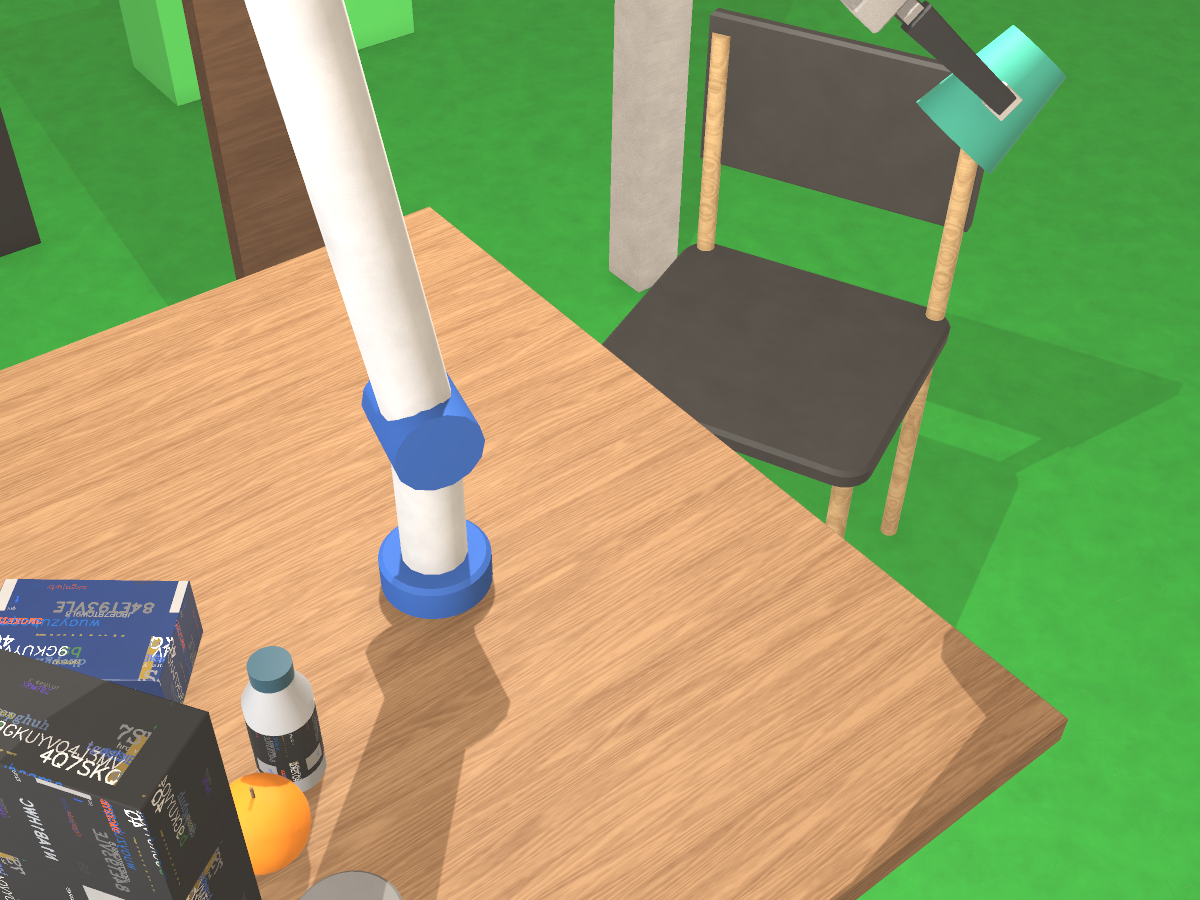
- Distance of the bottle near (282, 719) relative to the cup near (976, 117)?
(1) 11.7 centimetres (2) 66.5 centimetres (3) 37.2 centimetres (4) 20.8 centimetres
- (2)
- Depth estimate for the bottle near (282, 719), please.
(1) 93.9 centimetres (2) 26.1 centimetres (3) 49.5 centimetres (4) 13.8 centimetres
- (1)
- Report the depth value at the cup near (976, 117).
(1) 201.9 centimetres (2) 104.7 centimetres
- (2)
